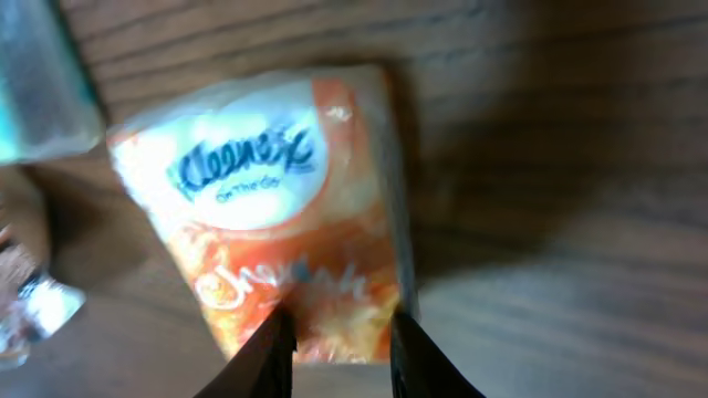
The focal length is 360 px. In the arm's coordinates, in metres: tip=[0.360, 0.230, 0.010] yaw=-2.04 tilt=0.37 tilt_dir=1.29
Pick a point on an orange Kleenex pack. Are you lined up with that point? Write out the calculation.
Orange Kleenex pack: pixel (267, 222)
Spot straight below the gripper: (350, 329)
Error right in the image ≈ -0.015 m
Error up in the image ≈ 0.036 m
Image right, in the arm's axes = (cos(yaw), sin(yaw)) = (cos(-2.04), sin(-2.04)) = (-0.452, -0.892)
Image up, in the arm's axes = (-sin(yaw), cos(yaw)) = (0.892, -0.452)
Move = error right × image right + error up × image up = -0.015 × (-0.452, -0.892) + 0.036 × (0.892, -0.452) = (0.039, -0.003) m
Target = tip + move = (0.360, 0.230) + (0.039, -0.003) = (0.399, 0.227) m
Distance to move = √(0.039² + (-0.003)²) = 0.039 m
Lined up (within 0.02 m)? 0.039 ≥ 0.02, so no
